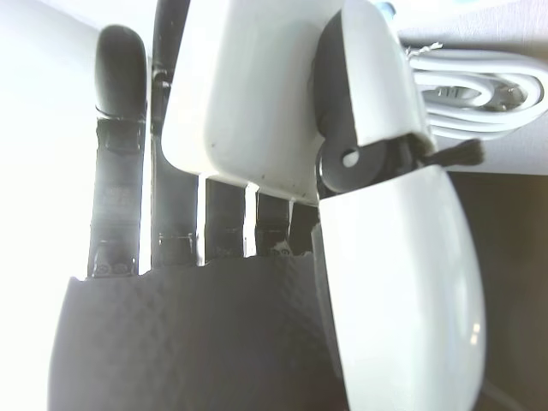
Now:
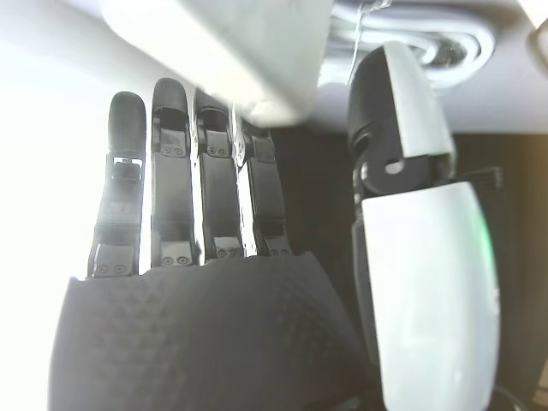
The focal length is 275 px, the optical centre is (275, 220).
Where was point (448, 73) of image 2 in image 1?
[504, 116]
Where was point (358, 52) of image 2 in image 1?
hidden
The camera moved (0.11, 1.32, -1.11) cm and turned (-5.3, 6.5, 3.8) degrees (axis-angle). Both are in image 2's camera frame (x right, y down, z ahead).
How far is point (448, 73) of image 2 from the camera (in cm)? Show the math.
Match in image 1: (504, 116)
Lens distortion: too large to triangulate
Depth by eye ≈ 20.2 cm
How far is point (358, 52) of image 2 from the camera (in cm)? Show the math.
Match in image 1: hidden, so can't triangulate
Depth by eye ≈ 19.5 cm
